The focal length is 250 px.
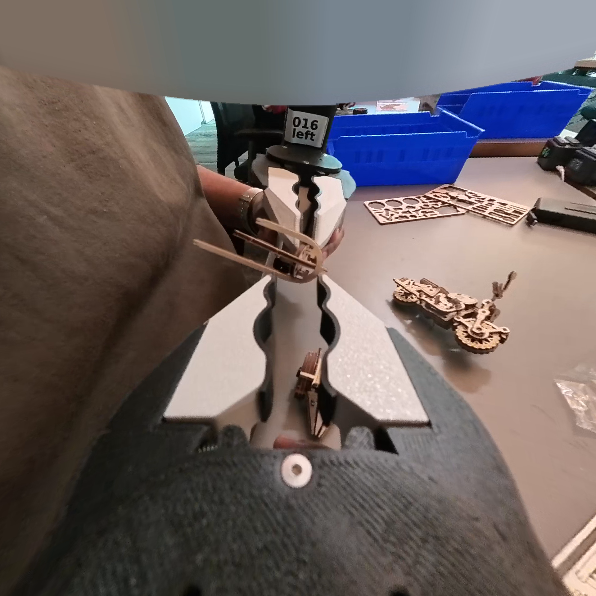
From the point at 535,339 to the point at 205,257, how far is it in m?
0.35

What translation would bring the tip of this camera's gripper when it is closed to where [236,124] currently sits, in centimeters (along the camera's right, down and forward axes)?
(-27.4, -75.5, 95.3)

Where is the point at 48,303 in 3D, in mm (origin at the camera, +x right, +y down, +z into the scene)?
(-106, 2, 107)

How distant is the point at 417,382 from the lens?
2.85 inches

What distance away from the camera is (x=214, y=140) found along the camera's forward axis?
3552 millimetres

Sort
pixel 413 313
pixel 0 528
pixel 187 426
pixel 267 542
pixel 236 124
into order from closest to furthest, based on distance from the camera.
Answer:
pixel 267 542 → pixel 187 426 → pixel 0 528 → pixel 413 313 → pixel 236 124

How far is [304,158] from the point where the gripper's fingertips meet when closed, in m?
0.14

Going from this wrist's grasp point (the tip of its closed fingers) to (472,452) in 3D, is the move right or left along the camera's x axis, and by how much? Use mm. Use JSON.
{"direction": "right", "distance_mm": 40}

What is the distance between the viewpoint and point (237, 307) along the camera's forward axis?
103mm

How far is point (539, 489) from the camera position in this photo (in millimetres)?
179

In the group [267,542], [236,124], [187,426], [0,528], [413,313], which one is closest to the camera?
[267,542]

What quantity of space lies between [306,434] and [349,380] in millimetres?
166

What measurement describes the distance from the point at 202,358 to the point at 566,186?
78.5 cm

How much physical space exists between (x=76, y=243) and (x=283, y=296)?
0.23 metres

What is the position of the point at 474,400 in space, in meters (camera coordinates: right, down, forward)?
(0.159, 0.093, 0.226)

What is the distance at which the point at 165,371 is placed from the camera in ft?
0.25

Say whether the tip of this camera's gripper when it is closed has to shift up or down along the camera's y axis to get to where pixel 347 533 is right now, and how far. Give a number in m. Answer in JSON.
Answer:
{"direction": "down", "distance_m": 0.054}

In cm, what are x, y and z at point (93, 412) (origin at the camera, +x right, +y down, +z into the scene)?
(-11.2, 6.3, 13.8)

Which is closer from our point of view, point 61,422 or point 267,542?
point 267,542

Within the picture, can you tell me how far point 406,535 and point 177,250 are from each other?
0.21 m

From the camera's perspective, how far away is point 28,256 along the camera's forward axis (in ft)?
0.34

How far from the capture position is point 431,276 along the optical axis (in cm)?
34.7

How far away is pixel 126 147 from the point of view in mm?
153

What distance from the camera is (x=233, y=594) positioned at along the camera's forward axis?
37 mm

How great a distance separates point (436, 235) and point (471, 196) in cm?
17.9

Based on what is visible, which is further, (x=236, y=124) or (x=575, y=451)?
(x=236, y=124)

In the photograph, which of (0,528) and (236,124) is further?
(236,124)
